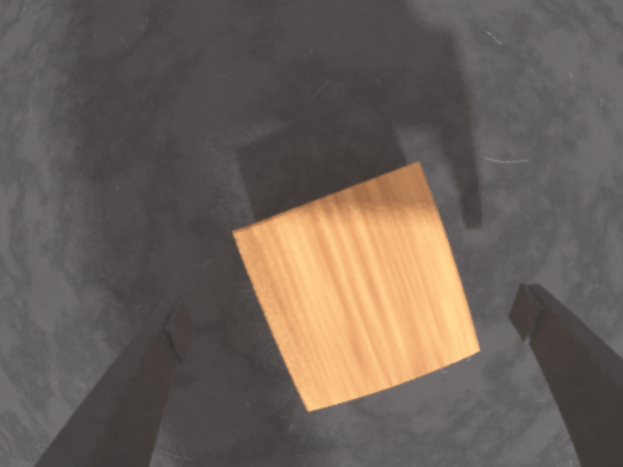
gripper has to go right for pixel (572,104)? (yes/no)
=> yes
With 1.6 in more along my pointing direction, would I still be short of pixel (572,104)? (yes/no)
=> yes
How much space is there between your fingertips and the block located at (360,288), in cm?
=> 1 cm
